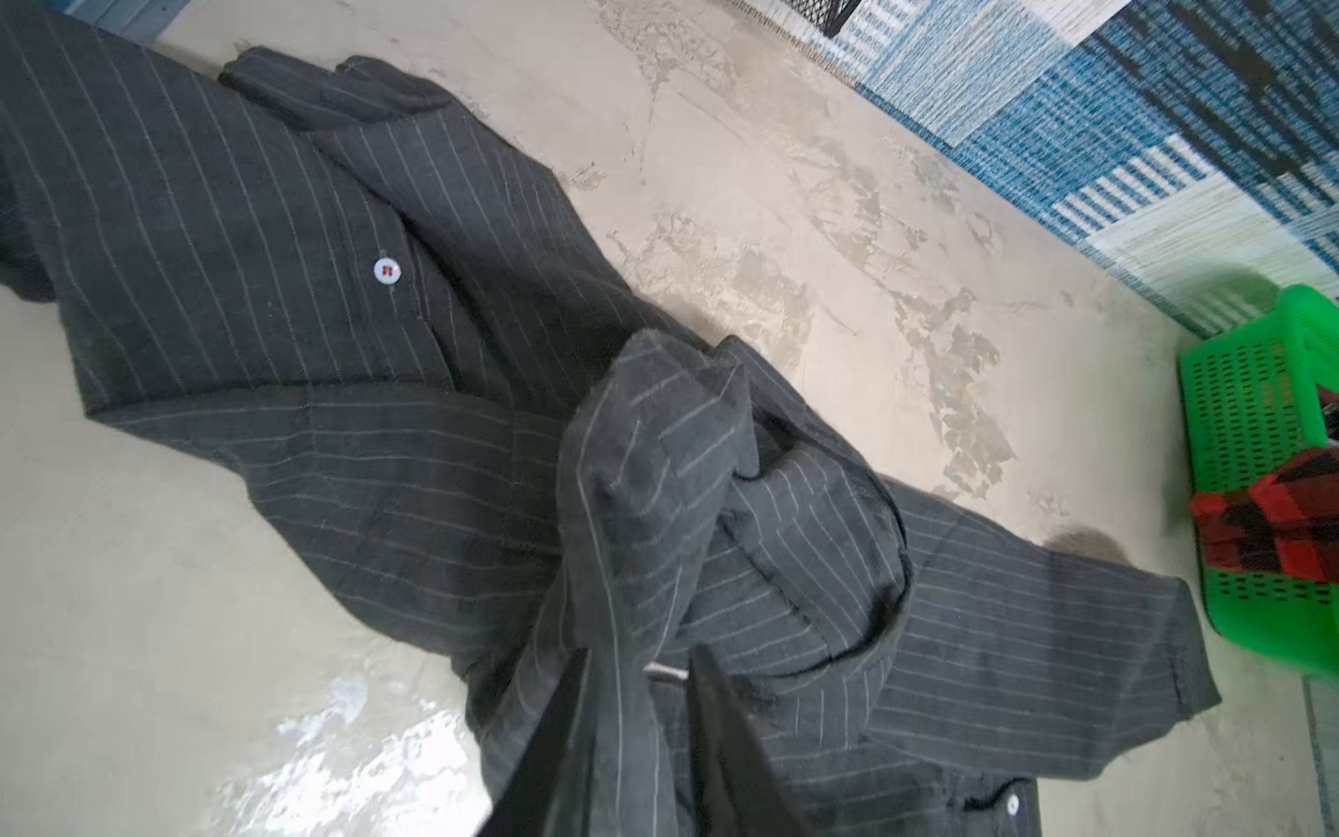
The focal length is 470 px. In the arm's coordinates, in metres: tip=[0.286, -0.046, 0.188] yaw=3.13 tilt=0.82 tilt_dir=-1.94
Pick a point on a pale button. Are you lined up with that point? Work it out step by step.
Pale button: pixel (388, 268)
Where the gripper would land, going straight down: (524, 600)
Error right in the image: about -0.080 m
Error up in the image: about 0.148 m
Image right, in the arm's axes = (cos(yaw), sin(yaw)) = (cos(3.13), sin(3.13)) = (-1.000, 0.012)
Image up, in the arm's axes = (-sin(yaw), cos(yaw)) = (-0.012, -1.000)
Move = error right * image right + error up * image up = -0.080 * (-1.000, 0.012) + 0.148 * (-0.012, -1.000) = (0.078, -0.149) m
Target = tip + move = (0.286, -0.046) + (0.078, -0.149) = (0.364, -0.195) m
Distance to move = sqrt(0.078^2 + (-0.149)^2) = 0.168 m
Lined up (within 0.02 m)? 0.168 >= 0.02, so no
